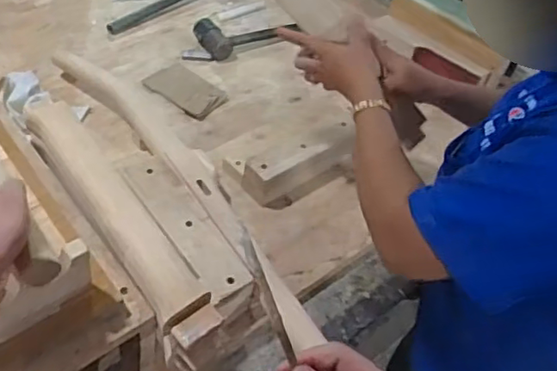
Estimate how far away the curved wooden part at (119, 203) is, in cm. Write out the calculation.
Opposite edges: (42, 101), (189, 315)
Real span ≈ 30.4 cm
Span in pixels = √((189 − 42)² + (315 − 101)²) = 260 px
Focal length ≈ 570 px
Depth = focal length × real span / span in pixels = 570 × 30.4 / 260 = 66.6 cm
